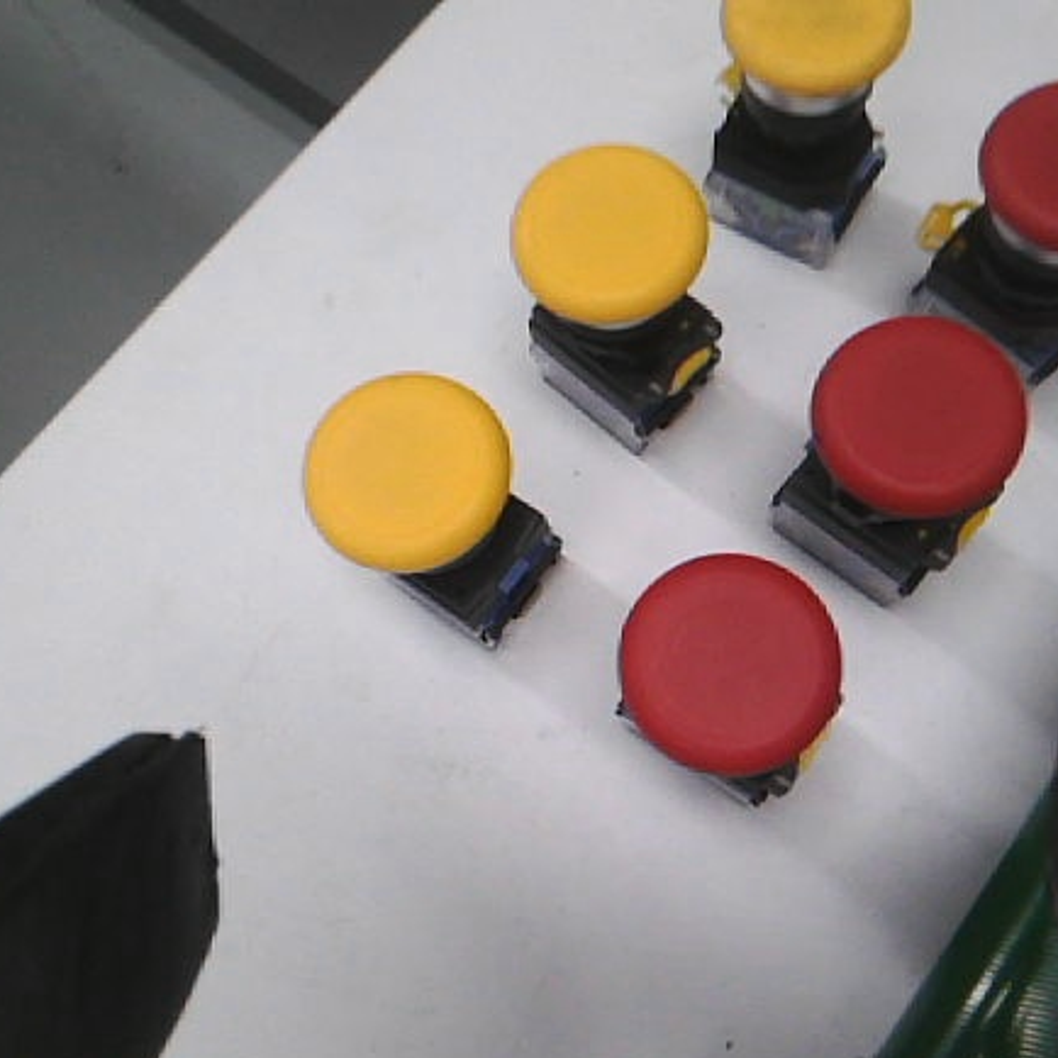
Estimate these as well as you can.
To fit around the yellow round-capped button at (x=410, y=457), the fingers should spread 1.4 inches.
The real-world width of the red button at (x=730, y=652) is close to 1.5 inches.
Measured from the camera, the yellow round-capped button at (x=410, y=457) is 8.4 inches away.
